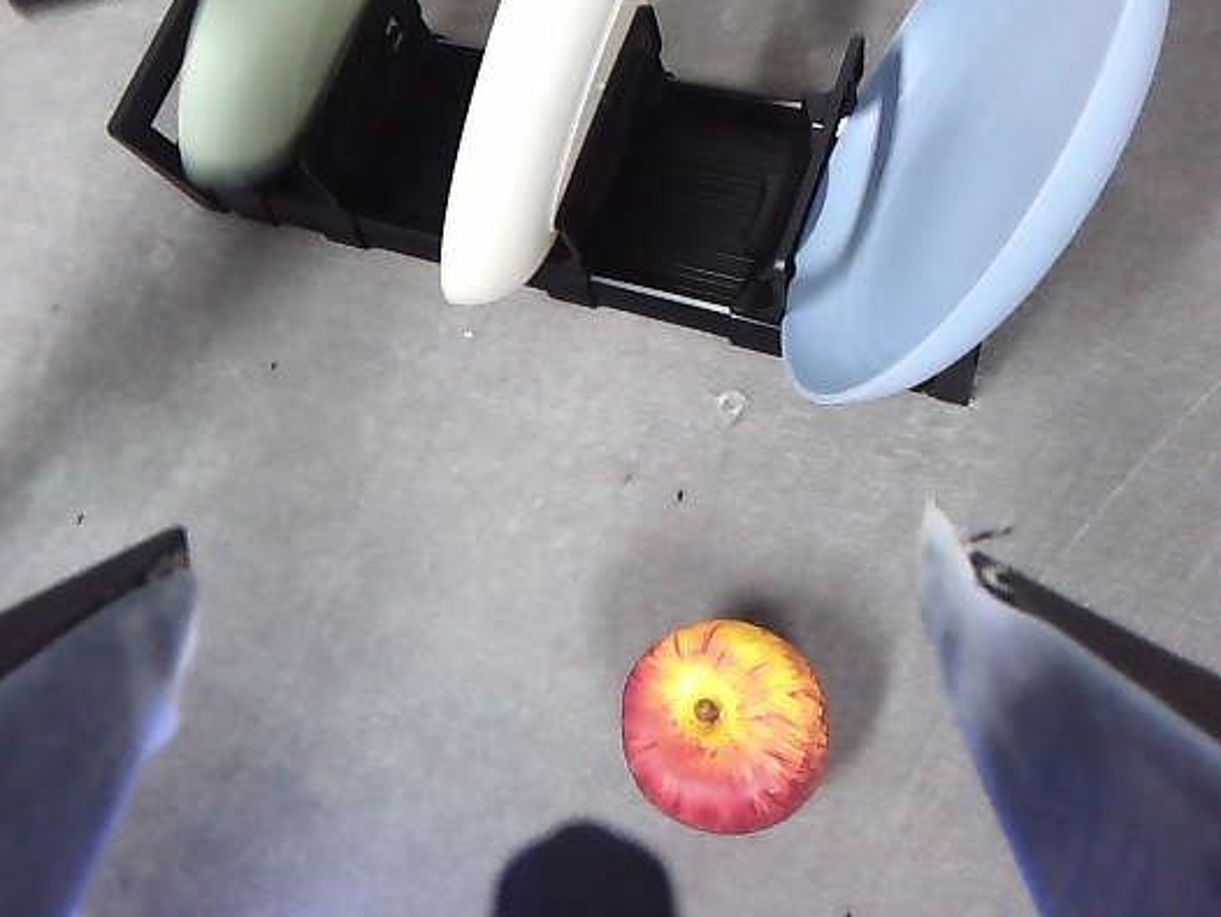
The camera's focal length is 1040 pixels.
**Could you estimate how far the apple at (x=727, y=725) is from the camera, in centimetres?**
34.8 centimetres.

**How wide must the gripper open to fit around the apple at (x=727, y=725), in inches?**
2.7 inches.

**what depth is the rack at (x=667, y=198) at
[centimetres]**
48.4 centimetres.

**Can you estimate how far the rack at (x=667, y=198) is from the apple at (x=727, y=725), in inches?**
9.4 inches.

